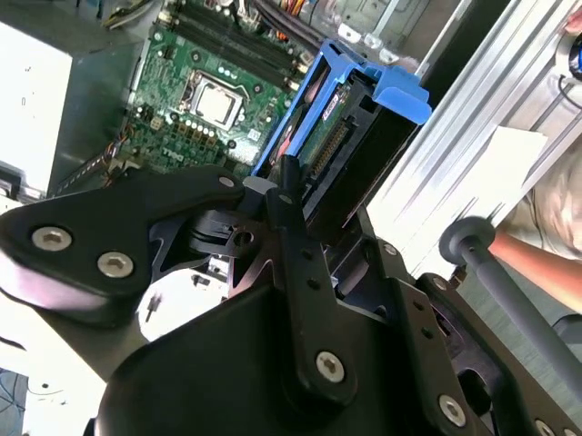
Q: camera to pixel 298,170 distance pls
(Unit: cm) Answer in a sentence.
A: From the viewpoint of this photo, pixel 298,170 is 14.3 centimetres away.
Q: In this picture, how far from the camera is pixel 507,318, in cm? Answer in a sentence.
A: The z-distance from the camera to pixel 507,318 is 183.0 centimetres.
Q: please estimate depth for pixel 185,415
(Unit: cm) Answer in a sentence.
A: Pixel 185,415 is at a depth of 5.4 centimetres.
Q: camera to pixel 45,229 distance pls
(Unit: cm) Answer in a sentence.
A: Along the camera's viewing axis, pixel 45,229 is 6.7 centimetres out.
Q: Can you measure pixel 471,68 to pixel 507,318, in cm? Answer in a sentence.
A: distance from pixel 471,68 to pixel 507,318 is roughly 182.0 centimetres
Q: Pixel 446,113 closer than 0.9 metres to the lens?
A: yes
